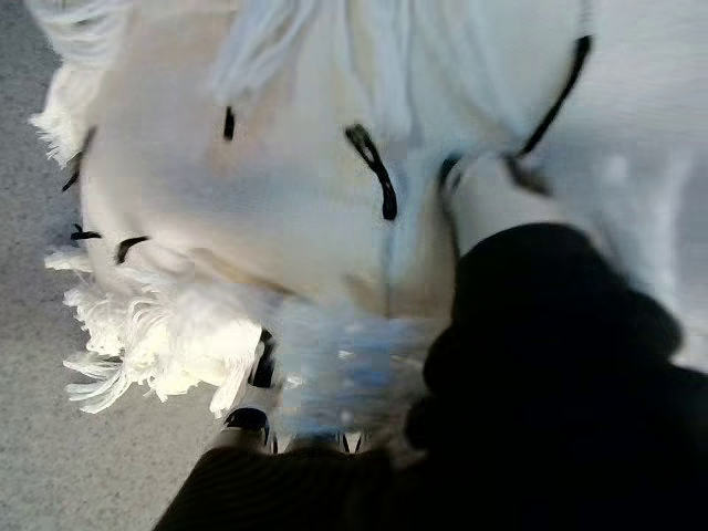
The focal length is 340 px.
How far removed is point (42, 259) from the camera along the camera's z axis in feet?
0.81

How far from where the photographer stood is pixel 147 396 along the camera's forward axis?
0.922 ft

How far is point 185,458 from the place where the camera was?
292 millimetres

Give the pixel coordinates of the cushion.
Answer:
[277, 199]

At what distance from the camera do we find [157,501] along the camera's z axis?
0.29 meters
